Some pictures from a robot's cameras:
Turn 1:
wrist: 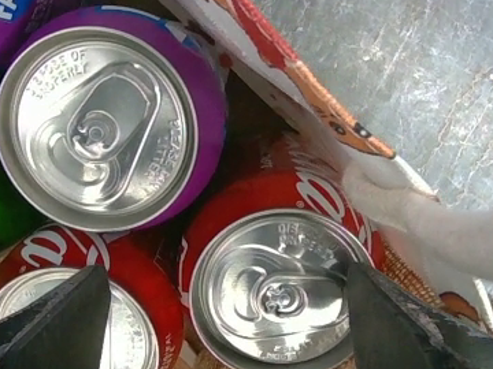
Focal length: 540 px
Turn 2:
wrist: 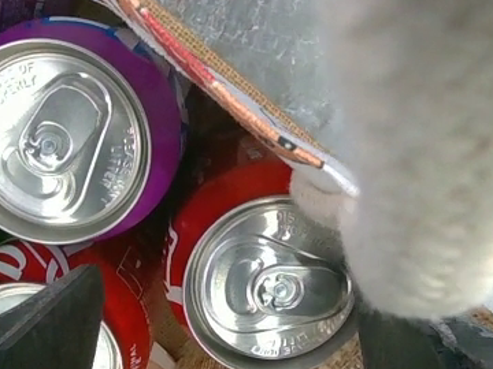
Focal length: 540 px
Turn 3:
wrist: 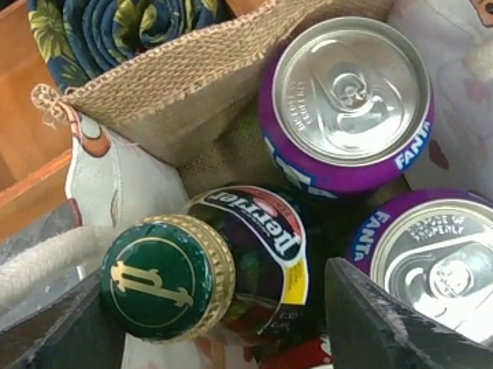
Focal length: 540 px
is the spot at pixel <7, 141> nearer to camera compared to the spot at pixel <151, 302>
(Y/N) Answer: N
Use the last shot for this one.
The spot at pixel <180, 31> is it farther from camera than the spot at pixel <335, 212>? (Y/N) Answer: Y
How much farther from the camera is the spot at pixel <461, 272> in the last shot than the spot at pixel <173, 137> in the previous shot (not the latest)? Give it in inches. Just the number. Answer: 1.0
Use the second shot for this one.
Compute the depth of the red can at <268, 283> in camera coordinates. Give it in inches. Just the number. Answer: 5.8
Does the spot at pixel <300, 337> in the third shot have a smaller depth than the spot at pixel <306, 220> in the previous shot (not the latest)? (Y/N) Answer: N
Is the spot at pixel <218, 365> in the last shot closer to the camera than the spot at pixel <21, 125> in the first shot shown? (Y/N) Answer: N
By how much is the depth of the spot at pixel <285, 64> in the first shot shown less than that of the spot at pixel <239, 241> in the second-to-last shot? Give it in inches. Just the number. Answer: 1.8
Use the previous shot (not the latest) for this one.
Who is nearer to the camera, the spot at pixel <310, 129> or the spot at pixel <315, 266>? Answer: spot at pixel <315, 266>
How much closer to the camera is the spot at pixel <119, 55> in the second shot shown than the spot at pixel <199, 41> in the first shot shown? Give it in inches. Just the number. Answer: 0.9
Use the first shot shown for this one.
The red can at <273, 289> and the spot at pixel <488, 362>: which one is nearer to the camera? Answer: spot at pixel <488, 362>
